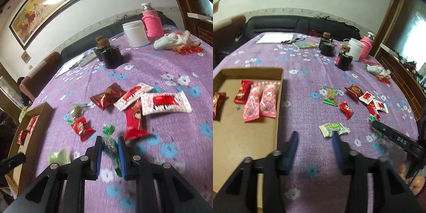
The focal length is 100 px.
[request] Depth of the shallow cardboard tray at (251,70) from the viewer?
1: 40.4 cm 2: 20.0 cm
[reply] 2
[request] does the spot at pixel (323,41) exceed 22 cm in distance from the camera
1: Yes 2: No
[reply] 1
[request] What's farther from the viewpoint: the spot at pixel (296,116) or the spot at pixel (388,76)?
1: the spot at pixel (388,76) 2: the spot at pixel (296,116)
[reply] 1
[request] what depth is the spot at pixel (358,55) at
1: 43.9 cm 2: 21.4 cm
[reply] 1
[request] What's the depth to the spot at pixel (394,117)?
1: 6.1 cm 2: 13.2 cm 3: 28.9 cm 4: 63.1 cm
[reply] 3
